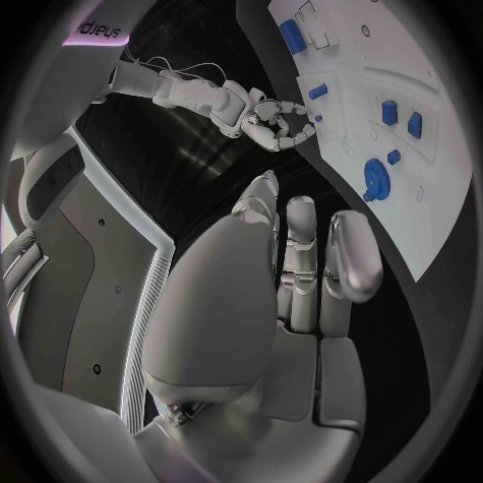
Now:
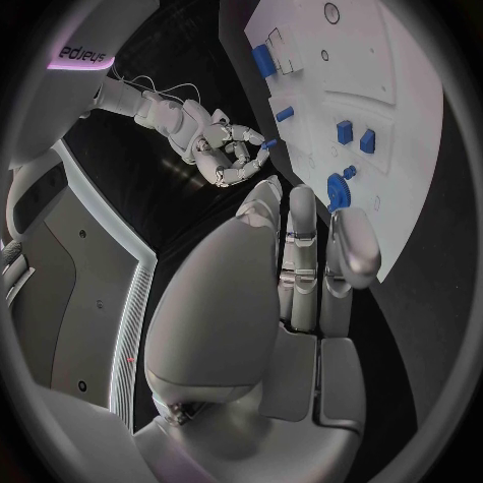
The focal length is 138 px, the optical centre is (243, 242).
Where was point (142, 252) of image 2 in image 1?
[161, 240]
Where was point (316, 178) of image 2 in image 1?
[350, 164]
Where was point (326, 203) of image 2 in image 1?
[362, 192]
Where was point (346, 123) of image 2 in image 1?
[391, 103]
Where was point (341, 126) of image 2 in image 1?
[386, 105]
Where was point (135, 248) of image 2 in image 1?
[154, 235]
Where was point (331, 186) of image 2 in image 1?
[370, 172]
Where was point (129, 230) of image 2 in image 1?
[147, 218]
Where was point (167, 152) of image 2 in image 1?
[184, 139]
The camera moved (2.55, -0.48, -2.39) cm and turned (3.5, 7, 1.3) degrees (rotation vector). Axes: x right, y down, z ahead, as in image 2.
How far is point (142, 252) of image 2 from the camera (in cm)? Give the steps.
In image 1: (161, 240)
Lens distortion: too large to triangulate
Estimated depth ≈ 120.0 cm
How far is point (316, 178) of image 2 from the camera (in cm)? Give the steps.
In image 1: (350, 164)
Lens distortion: too large to triangulate
Estimated depth ≈ 29.2 cm
